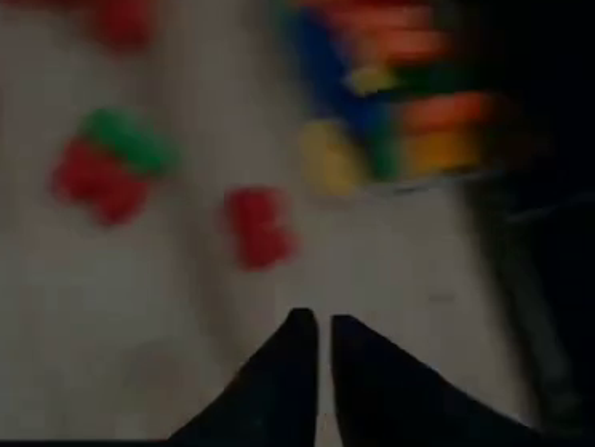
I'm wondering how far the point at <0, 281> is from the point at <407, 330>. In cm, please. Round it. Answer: About 33 cm, straight-line.
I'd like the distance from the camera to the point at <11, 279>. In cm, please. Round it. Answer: It's roughly 37 cm from the lens.
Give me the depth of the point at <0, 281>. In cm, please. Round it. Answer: Maybe 36 cm.
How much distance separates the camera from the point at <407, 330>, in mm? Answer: It's 468 mm away.
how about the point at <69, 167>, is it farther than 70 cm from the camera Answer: No
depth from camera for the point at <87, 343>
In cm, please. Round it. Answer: The point at <87, 343> sits about 37 cm away.
